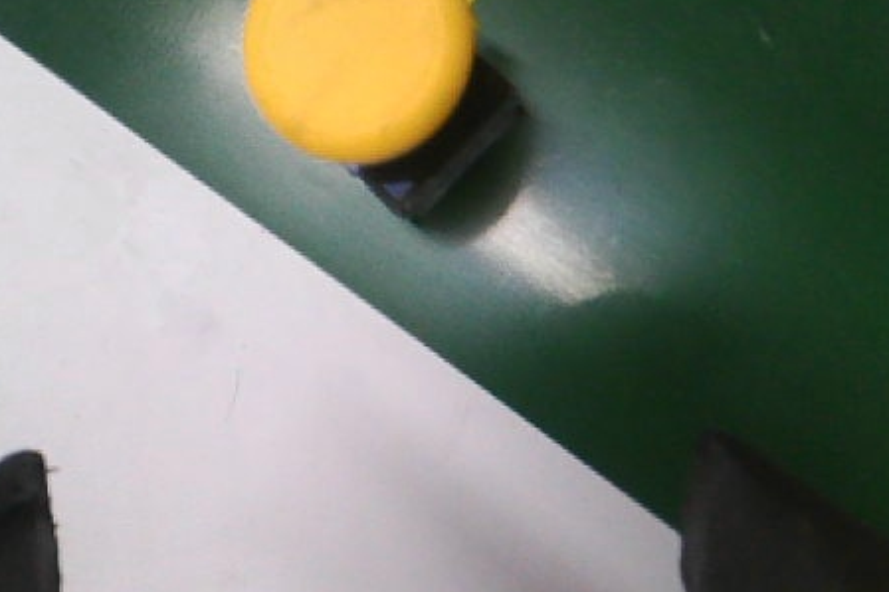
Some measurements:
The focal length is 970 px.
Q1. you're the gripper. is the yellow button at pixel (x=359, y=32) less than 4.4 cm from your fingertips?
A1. no

